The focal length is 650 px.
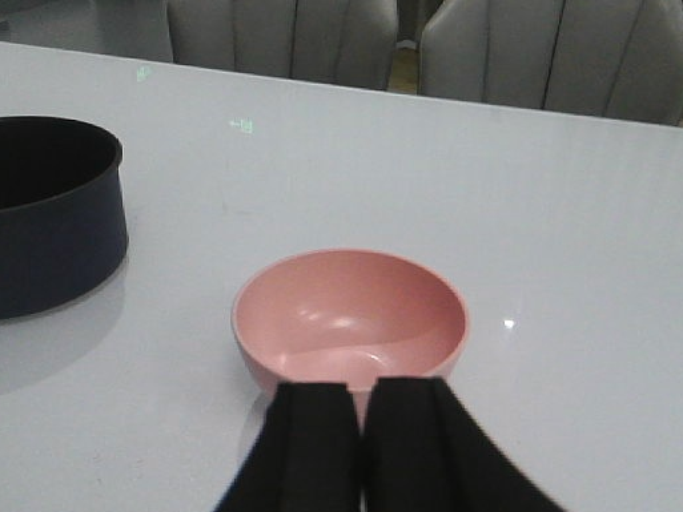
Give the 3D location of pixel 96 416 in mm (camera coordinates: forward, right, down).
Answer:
(380, -140, 92)

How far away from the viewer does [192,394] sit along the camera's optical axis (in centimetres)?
39.7

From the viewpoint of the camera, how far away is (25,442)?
363 millimetres

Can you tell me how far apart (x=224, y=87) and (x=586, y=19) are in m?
0.704

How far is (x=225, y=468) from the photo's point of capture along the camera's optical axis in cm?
35.2

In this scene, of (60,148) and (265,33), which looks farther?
(265,33)

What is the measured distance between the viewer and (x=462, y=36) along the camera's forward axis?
1.207 metres

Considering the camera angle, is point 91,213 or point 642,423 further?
point 91,213

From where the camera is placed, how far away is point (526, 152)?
75.2 centimetres

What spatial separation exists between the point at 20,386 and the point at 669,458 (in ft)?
1.243

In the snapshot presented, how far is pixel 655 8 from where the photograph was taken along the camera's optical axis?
1.130 meters

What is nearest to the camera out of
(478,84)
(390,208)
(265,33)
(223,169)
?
(390,208)

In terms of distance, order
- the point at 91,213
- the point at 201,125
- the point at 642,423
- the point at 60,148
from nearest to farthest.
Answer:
the point at 642,423 < the point at 91,213 < the point at 60,148 < the point at 201,125

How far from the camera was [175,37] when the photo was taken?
1343 mm

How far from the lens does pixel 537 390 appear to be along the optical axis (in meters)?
0.413

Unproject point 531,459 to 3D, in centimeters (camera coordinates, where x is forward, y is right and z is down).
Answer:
(36.6, 10.6, 11.3)

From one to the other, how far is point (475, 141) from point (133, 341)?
0.488 meters

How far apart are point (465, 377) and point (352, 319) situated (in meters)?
0.083

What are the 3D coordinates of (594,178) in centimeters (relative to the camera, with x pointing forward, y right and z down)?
(69.8, 26.9, -8.2)

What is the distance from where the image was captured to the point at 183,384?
40.5cm

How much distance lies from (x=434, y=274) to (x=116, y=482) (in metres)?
0.217

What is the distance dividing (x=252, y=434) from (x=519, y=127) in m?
0.592

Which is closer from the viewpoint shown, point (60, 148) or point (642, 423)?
point (642, 423)
